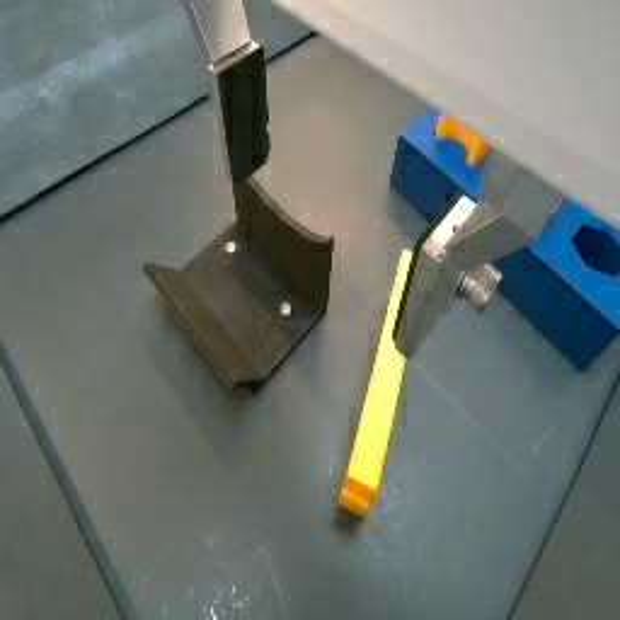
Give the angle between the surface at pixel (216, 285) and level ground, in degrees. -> 1
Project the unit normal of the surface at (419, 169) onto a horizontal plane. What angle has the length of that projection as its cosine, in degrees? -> 0
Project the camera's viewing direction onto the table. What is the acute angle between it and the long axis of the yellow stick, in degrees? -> 18
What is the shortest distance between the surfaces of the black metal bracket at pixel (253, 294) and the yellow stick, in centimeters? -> 4.7
